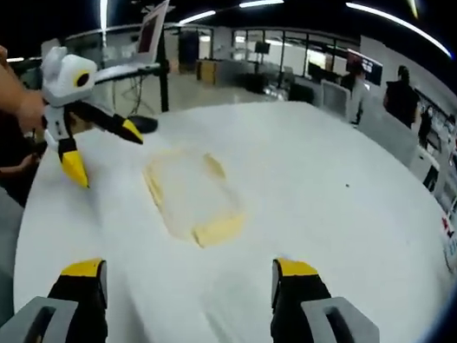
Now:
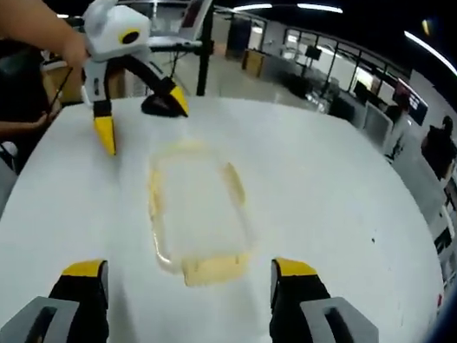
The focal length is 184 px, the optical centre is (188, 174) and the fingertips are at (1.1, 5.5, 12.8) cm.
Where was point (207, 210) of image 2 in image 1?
[200, 193]
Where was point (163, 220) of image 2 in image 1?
[166, 205]
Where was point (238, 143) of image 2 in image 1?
[211, 142]
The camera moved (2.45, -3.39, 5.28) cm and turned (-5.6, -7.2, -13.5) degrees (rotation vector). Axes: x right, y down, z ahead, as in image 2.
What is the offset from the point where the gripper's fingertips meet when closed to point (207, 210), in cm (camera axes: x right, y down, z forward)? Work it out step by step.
In image 1: (200, 193)
Lens distortion: small
Corrected for the turn = (200, 193) rotated by (5.6, 7.2, 13.5) degrees = (220, 180)
Parallax in y = 180 - 210 = -30 px
Pixels from centre = 180 - 174 = 6 px
Depth = (focal length · move down - pixels from centre · move ahead) / parallax = (184 · (-3.39) - 6 · 5.28) / (-30) = (-623.76 - 31.68) / (-30) = -655.44 / (-30) = 21.8 cm
Right of the camera = (x - centre x) · depth / focal length = (207 - 188) · 21.8 / 184 = 2.3 cm
Down from the camera = (y - centre y) · depth / focal length = (210 - 174) · 21.8 / 184 = 4.3 cm
Offset = (right, down, depth) - fingertips = (2.3, 4.3, 21.8) - (1.1, 5.5, 12.8) = (1.2, -1.2, 9.0) cm
Between the fingers? no
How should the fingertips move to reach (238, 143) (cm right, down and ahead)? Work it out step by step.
In image 1: (211, 142)
Lens distortion: too large to triangulate
Depth by eye ≈ 33.0 cm
Right of the camera ≈ 9.4 cm
Down from the camera ≈ -5.7 cm
Offset = (right, down, depth) - fingertips = (9.4, -5.7, 33.0) - (1.1, 5.5, 12.8) = (8.3, -11.2, 20.2) cm
Between the fingers? no
